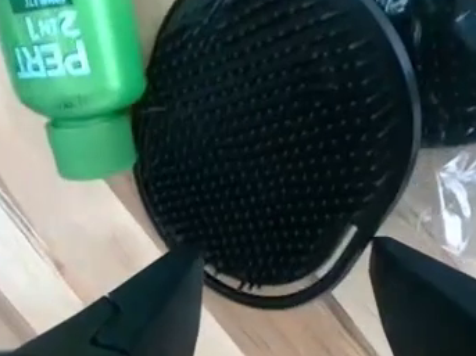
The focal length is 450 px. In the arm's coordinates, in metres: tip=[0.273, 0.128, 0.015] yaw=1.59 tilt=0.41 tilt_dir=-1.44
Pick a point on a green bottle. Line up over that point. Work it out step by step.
Green bottle: at (70, 45)
Where the gripper would land: (297, 247)
Offset right in the image ≈ -0.055 m
Offset up in the image ≈ 0.046 m
Image right, in the arm's axes = (cos(yaw), sin(yaw)) = (cos(1.59), sin(1.59)) = (-0.019, 1.000)
Image up, in the arm's axes = (-sin(yaw), cos(yaw)) = (-1.000, -0.019)
Move = offset right × image right + offset up × image up = -0.055 × (-0.019, 1.000) + 0.046 × (-1.000, -0.019) = (-0.045, -0.056) m
Target = tip + move = (0.273, 0.128) + (-0.045, -0.056) = (0.228, 0.072) m
Distance to move = √((-0.045)² + (-0.056)²) = 0.072 m
Lined up already (within 0.02 m)? 0.072 ≥ 0.02, so no
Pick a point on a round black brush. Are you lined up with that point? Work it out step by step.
Round black brush: at (276, 135)
Where the gripper would land: (297, 247)
Offset right in the image ≈ -0.007 m
Offset up in the image ≈ 0.027 m
Image right, in the arm's axes = (cos(yaw), sin(yaw)) = (cos(1.59), sin(1.59)) = (-0.019, 1.000)
Image up, in the arm's axes = (-sin(yaw), cos(yaw)) = (-1.000, -0.019)
Move = offset right × image right + offset up × image up = -0.007 × (-0.019, 1.000) + 0.027 × (-1.000, -0.019) = (-0.027, -0.008) m
Target = tip + move = (0.273, 0.128) + (-0.027, -0.008) = (0.246, 0.120) m
Distance to move = √((-0.027)² + (-0.008)²) = 0.028 m
Lined up (within 0.02 m)? 0.028 ≥ 0.02, so no
